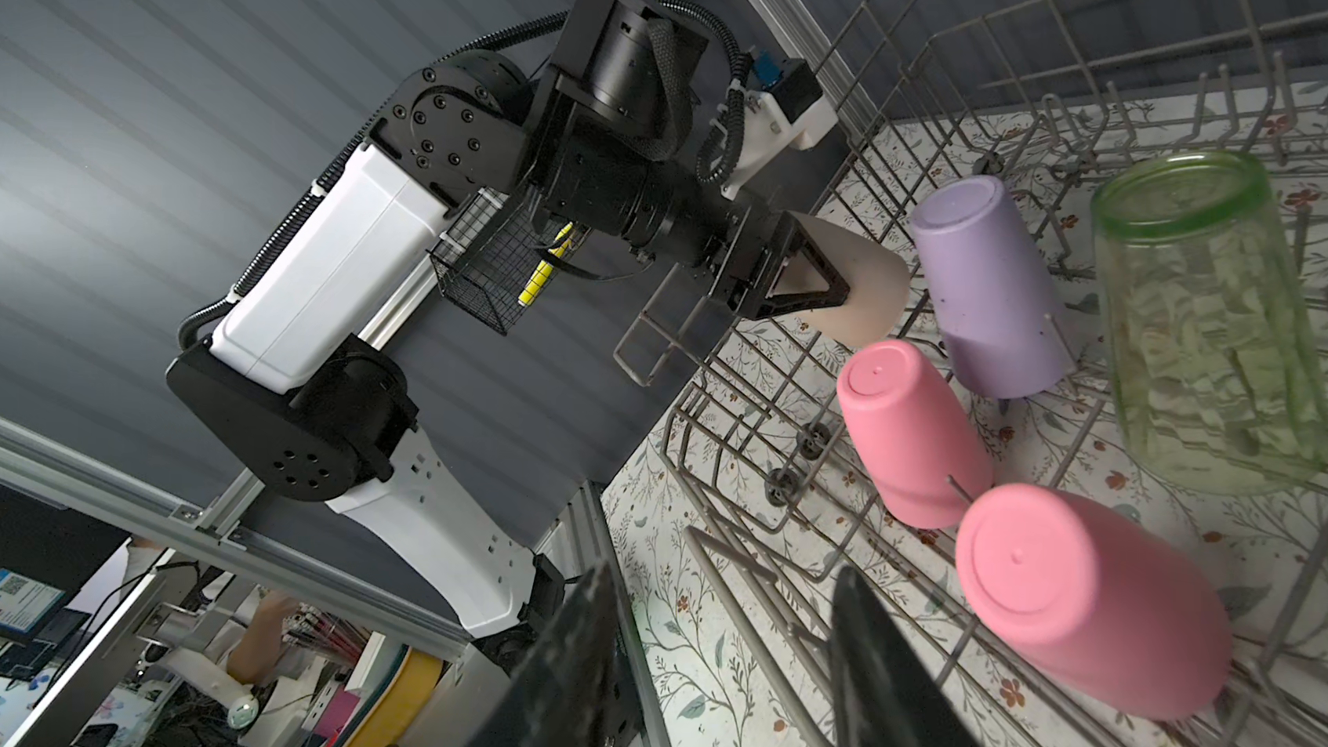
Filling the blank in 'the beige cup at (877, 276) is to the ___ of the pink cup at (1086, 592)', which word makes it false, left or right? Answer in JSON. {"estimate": "right"}
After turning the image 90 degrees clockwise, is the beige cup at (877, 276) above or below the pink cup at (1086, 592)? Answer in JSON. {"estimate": "above"}
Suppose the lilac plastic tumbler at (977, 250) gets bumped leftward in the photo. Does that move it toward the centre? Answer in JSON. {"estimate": "yes"}
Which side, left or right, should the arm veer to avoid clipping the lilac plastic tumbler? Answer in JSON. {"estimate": "left"}
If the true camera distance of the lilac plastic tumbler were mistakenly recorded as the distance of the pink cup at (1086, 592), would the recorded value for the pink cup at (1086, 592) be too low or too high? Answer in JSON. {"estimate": "too high"}
